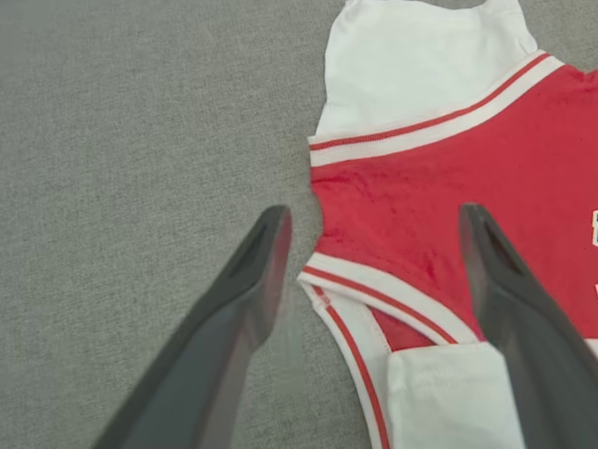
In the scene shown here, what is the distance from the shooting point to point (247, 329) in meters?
0.08

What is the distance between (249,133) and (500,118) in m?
0.15

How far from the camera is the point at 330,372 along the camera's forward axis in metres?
0.22

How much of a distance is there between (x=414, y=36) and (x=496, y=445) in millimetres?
232

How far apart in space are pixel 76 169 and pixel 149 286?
8.8 cm

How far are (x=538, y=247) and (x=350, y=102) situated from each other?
134mm

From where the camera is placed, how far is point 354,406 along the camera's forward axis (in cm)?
21.2

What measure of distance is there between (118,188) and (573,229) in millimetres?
255

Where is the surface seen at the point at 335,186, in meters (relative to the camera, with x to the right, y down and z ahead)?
(0.021, -0.021, 0.238)

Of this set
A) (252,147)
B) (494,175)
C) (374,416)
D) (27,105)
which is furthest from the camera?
(27,105)

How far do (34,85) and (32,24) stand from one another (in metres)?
0.06

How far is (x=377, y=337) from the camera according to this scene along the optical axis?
217 millimetres

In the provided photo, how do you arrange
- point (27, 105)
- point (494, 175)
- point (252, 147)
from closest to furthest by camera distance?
point (494, 175), point (252, 147), point (27, 105)

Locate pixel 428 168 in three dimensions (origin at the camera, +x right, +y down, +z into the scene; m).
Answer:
(0.073, -0.032, 0.233)

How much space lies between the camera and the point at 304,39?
0.904 feet

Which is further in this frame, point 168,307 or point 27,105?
point 27,105

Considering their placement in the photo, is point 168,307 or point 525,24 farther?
point 525,24

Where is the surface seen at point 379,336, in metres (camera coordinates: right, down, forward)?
(0.041, 0.056, 0.216)

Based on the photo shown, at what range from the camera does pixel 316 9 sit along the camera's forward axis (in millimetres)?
284

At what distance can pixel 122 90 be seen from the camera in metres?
0.28

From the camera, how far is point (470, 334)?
21.0 centimetres

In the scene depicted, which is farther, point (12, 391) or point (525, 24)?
point (525, 24)

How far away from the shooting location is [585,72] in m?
0.24
